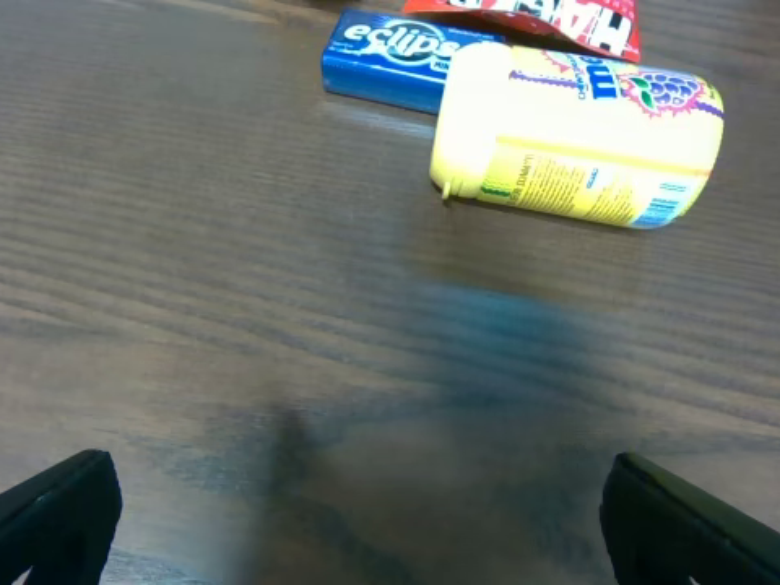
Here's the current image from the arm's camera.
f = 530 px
If this photo were mirrored left-to-right, would the red packet at [597, 23] then appear to the right of the blue Oreo pack? Answer in JSON.
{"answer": "no"}
When pixel columns are numbered from the left, which object has the smaller column index, the blue Oreo pack or the red packet at [597, 23]? Answer in JSON.
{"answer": "the blue Oreo pack"}
Which side edge of the image, left or right, would the yellow bottle at [577, 137] reach first if pushed sideways along the shortest route out? Answer in JSON.
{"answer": "right"}
